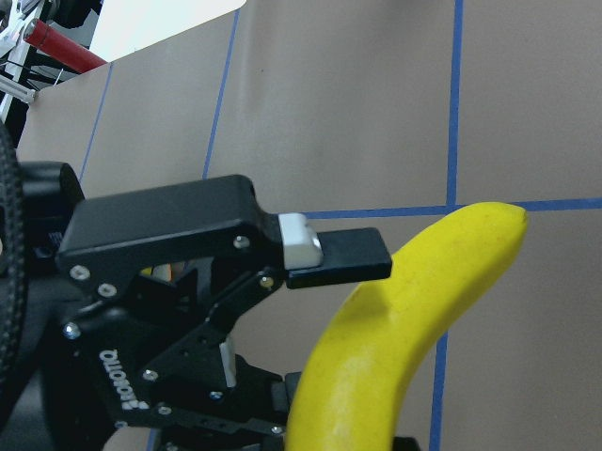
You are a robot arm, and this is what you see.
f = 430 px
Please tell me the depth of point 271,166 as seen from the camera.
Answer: 63.1 cm from the camera.
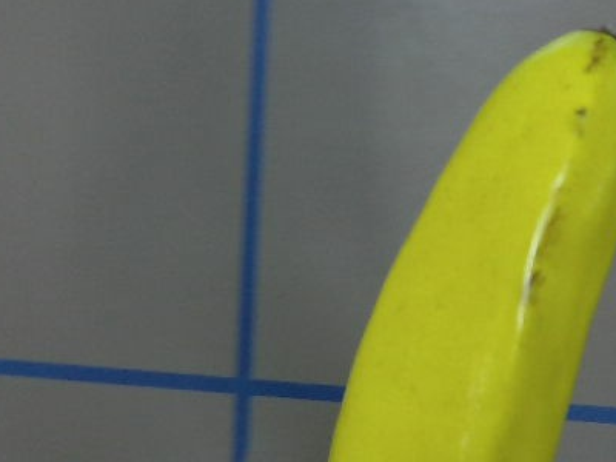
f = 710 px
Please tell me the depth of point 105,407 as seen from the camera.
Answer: 44.9 cm from the camera.
